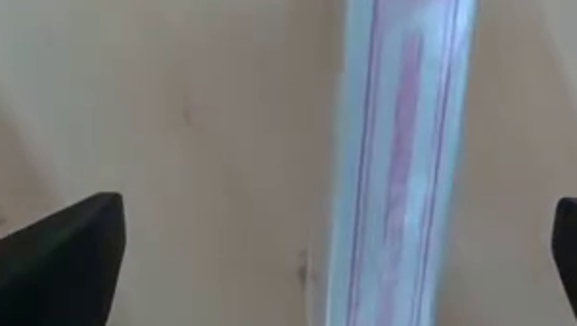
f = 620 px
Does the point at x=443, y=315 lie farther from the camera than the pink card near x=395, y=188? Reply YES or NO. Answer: YES
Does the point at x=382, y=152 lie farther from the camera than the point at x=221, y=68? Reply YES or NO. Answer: NO
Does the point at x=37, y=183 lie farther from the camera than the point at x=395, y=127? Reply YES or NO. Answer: YES
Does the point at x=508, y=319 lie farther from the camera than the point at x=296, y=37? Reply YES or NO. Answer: YES
